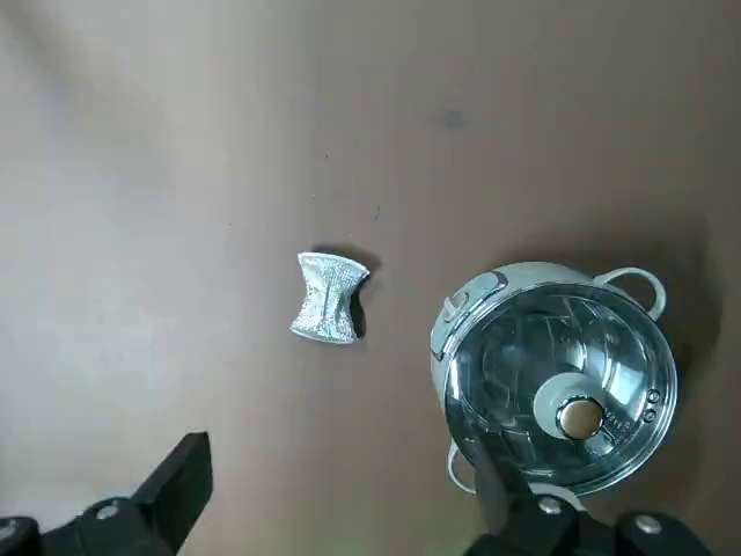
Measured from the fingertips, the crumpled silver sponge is 43cm away.
